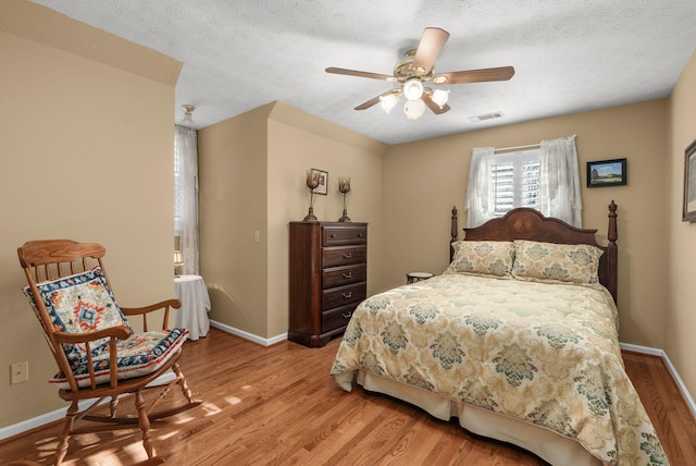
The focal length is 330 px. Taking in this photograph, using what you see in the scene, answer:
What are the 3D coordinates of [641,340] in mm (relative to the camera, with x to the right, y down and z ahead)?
(2858, 1045, 3236)

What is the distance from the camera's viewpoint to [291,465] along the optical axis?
1.70 m

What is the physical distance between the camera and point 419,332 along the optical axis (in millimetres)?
2145

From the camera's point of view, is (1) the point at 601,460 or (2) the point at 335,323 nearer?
(1) the point at 601,460

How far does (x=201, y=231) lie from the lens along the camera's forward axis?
4145mm

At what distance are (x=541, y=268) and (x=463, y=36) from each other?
88.3 inches

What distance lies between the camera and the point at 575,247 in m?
3.22

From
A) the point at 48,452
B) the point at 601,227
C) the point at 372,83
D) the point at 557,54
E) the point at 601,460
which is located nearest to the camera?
the point at 601,460

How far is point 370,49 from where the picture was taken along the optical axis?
7.52 ft

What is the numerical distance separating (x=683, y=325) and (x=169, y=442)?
357 centimetres

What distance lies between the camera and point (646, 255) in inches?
126

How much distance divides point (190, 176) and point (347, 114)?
2025mm

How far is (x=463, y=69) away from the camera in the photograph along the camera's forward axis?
2564 millimetres

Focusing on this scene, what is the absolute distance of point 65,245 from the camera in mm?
1981

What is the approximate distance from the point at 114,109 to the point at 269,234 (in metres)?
1.63

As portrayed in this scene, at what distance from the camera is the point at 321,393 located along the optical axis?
8.04 ft

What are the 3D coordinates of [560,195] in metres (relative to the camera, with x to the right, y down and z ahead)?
(2.27, -0.40, 3.55)

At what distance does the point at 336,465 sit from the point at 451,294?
1.41 metres

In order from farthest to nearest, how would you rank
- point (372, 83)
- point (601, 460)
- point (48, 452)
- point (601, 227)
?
point (601, 227), point (372, 83), point (48, 452), point (601, 460)

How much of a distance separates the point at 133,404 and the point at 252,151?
2.44 m

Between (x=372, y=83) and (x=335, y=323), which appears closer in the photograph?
(x=372, y=83)

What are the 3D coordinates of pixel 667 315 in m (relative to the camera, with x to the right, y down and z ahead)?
(2.92, 0.75, 3.04)

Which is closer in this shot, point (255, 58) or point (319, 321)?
point (255, 58)
